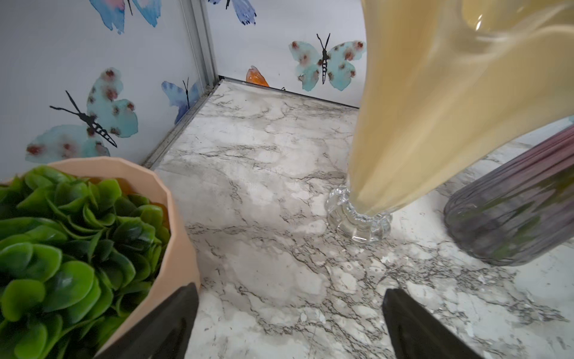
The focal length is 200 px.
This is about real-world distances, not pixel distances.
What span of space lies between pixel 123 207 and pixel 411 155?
0.210 meters

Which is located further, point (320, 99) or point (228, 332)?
point (320, 99)

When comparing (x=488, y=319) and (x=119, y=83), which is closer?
(x=488, y=319)

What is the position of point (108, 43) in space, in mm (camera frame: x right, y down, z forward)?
(-249, -179, 276)

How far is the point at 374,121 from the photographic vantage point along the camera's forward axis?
14.6 cm

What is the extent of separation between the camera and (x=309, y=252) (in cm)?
24.8

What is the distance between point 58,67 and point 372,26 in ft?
1.133

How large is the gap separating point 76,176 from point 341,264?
0.258 m

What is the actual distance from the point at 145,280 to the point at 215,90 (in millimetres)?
393

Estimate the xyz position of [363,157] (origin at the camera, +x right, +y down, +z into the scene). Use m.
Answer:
(0.065, -0.021, 0.178)

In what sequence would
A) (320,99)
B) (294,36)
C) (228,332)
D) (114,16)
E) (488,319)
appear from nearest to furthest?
(228,332) → (488,319) → (114,16) → (294,36) → (320,99)

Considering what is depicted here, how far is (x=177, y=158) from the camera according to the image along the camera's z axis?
313mm

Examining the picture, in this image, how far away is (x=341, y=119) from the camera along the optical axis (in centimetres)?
41.1

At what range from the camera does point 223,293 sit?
214mm

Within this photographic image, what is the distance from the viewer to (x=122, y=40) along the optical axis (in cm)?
29.0

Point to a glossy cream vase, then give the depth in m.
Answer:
[434, 108], 0.105 m

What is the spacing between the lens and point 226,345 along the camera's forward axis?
190mm

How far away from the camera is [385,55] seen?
0.116 metres
